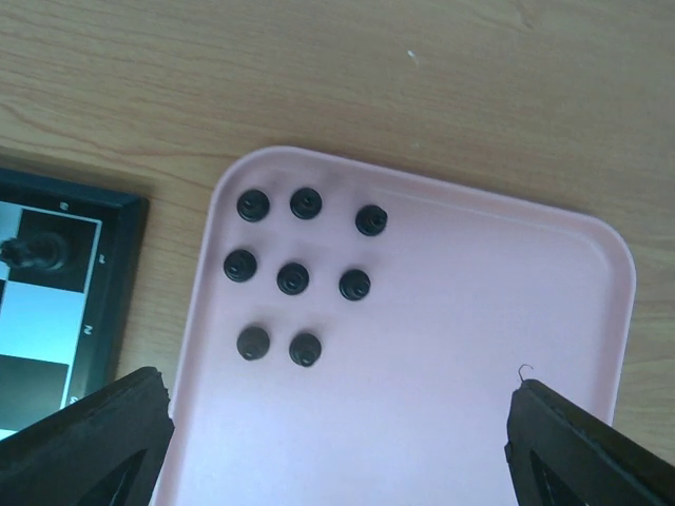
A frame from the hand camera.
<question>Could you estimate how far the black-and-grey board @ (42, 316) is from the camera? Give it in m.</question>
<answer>Maybe 0.176 m.</answer>
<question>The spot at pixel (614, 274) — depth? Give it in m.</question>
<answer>Its depth is about 0.221 m.</answer>
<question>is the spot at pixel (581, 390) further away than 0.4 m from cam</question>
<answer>no</answer>
